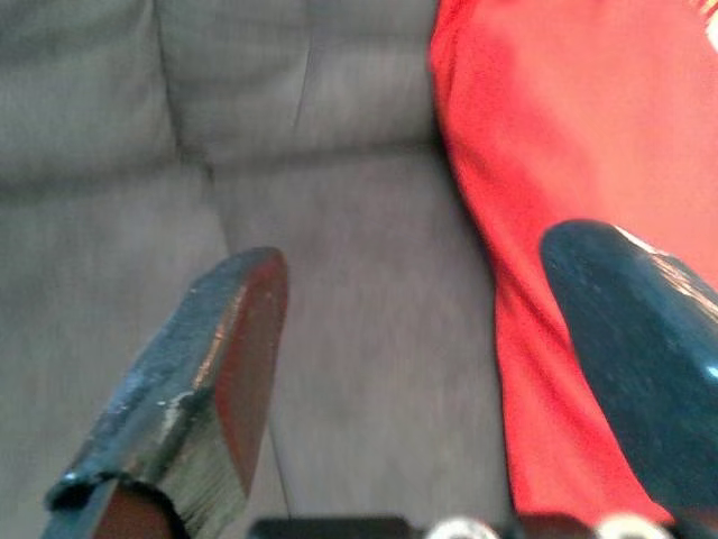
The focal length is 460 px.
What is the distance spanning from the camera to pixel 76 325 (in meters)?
0.363

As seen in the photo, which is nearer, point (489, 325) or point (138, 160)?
point (489, 325)

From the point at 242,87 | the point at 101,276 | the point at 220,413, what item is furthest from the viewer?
the point at 242,87

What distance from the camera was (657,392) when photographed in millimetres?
65

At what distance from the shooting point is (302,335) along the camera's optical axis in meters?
0.397

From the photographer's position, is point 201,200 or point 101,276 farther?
point 201,200

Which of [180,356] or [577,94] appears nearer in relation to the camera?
[180,356]

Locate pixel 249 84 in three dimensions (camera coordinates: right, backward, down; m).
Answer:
(-0.116, -0.484, -0.187)

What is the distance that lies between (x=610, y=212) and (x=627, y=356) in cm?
34.9

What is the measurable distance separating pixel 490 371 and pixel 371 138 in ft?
0.999

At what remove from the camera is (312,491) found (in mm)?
329

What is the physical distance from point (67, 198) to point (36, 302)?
131mm

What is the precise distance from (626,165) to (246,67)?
0.381m

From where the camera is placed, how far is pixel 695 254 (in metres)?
0.356

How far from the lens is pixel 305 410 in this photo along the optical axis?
360mm

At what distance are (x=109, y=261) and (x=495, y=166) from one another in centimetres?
37.0

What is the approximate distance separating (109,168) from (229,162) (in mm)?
124

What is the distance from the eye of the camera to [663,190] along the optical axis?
1.280 feet

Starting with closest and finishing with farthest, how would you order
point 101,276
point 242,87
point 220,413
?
point 220,413 < point 101,276 < point 242,87

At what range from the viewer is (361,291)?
0.430 meters

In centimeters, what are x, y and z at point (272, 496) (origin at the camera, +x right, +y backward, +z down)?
(-6.2, -32.3, 16.9)

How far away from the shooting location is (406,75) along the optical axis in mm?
519

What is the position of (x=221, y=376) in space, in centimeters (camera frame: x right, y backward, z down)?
(-1.8, -6.1, 1.6)
